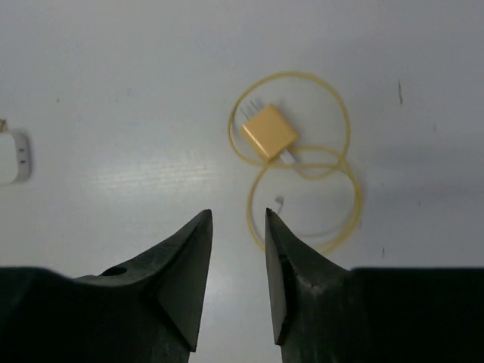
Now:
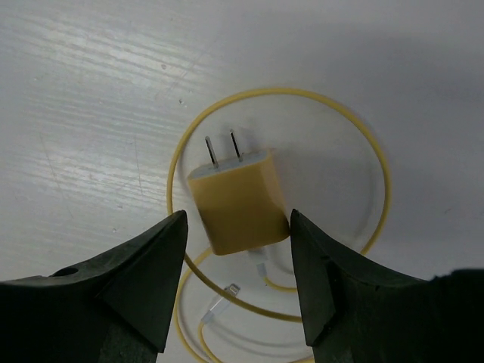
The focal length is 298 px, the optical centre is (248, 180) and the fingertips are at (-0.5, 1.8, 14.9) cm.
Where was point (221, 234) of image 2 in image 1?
[264, 145]
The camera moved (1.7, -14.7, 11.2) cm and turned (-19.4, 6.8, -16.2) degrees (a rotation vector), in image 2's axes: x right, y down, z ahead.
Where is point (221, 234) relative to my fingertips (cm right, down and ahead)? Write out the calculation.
Match in image 1: (264, 145)
Lens distortion: small
With the camera's turn undone = (264, 145) rotated by (19.4, -6.8, 16.2) degrees = (254, 37)
Parallax in y = 37 - 234 = -197 px
Pixels from centre = 37 - 180 = -143 px
Depth = (focal length * move down - pixels from centre * move ahead) / parallax = (298 * (-14.7) - (-143) * 11.2) / (-197) = (-4380.6 - (-1601.6)) / (-197) = -2779 / (-197) = 14.1 cm
Right of the camera = (x - centre x) * depth / focal length = (221 - 248) * 14.1 / 298 = -1.3 cm
Down from the camera = (y - centre y) * depth / focal length = (234 - 180) * 14.1 / 298 = 2.6 cm
From the fingertips = (right, down, depth) - fingertips = (-1.3, 2.6, 14.1) - (-0.5, 1.8, 14.9) = (-0.8, 0.8, -0.8) cm
Between the fingers? yes
